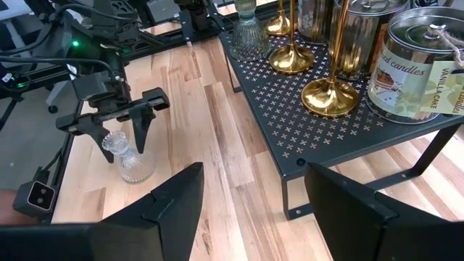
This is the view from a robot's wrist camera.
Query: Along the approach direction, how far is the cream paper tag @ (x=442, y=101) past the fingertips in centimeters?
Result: 10.7
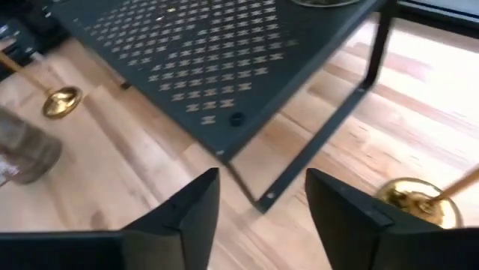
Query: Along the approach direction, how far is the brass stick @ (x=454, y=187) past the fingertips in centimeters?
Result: 3.7
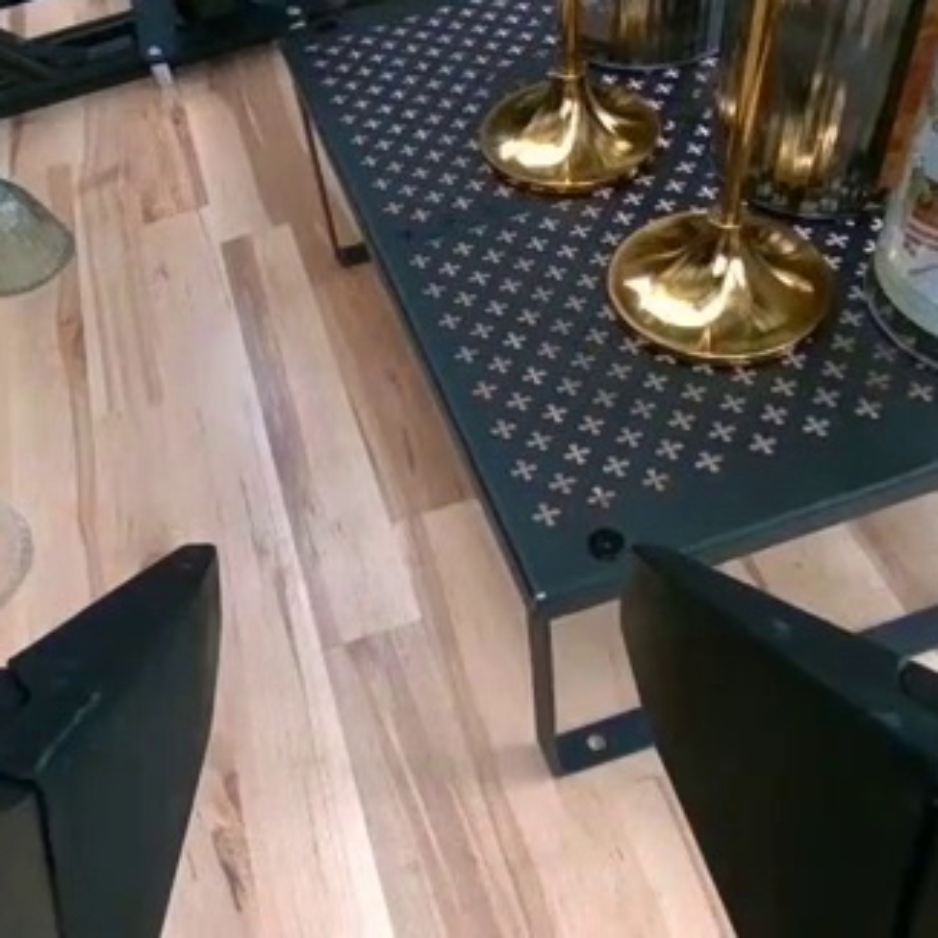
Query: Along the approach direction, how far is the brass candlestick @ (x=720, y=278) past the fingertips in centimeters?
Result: 18.2
